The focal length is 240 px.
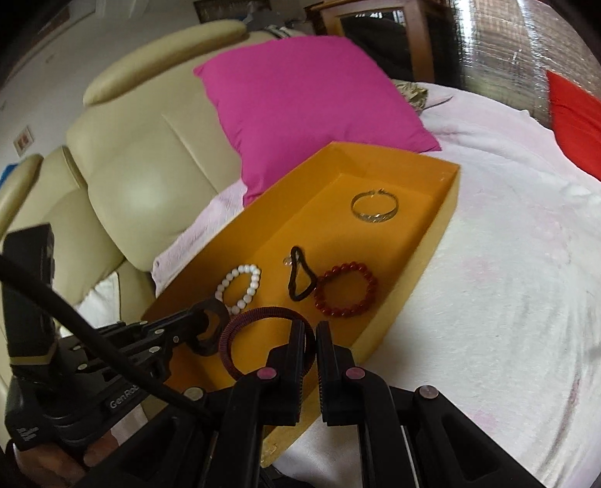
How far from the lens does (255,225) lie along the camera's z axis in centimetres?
29.6

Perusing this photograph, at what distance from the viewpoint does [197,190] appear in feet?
1.329

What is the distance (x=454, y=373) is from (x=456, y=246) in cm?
13.7

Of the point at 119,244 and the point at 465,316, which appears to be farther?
the point at 119,244

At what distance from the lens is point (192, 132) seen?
0.396m

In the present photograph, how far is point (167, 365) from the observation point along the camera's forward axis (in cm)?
10.6

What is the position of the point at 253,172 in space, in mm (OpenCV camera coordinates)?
(-74, -113, 360)

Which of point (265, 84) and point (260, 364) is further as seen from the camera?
point (265, 84)

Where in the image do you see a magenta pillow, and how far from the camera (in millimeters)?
(310, 109), 337 millimeters

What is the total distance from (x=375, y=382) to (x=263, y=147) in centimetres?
34.6

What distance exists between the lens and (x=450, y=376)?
0.140m

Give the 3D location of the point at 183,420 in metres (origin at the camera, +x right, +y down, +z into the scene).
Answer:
(-0.035, 0.050, 0.048)

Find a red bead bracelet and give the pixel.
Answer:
(345, 290)

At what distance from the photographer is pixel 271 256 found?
29.1cm

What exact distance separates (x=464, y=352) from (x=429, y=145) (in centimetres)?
39.0

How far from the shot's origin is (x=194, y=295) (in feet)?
0.857

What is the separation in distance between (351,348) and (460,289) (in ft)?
0.442

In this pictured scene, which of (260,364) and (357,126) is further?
(357,126)

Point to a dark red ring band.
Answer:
(264, 340)

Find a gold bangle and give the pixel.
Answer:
(374, 207)

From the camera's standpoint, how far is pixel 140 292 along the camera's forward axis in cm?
39.1

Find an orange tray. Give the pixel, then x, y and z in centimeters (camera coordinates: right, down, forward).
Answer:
[446,209], at (14.5, -3.8, 20.5)

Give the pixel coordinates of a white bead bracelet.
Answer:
(239, 286)
